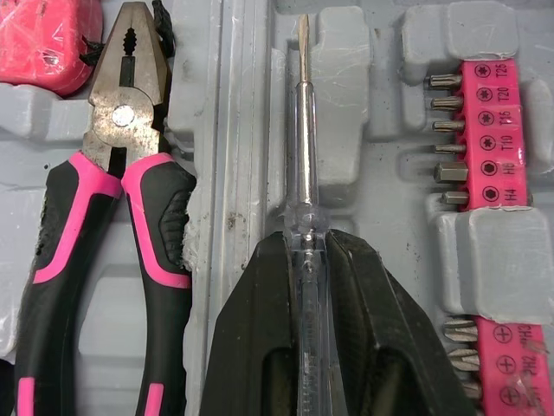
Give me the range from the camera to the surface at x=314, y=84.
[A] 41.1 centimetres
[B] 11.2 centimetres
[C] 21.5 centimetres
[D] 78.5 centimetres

B

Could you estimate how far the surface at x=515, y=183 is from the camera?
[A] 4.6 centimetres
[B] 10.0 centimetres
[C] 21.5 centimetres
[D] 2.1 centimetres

B

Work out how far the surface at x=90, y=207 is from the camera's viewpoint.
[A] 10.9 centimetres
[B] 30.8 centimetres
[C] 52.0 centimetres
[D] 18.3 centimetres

A

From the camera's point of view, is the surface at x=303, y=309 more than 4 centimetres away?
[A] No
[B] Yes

B

